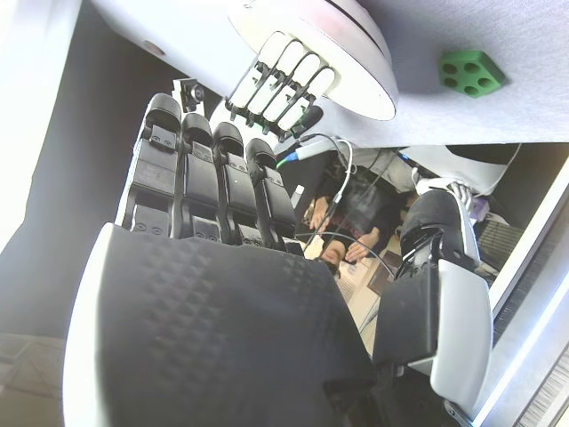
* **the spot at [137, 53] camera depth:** 775mm
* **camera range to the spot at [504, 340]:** 419mm
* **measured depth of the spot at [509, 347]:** 410mm
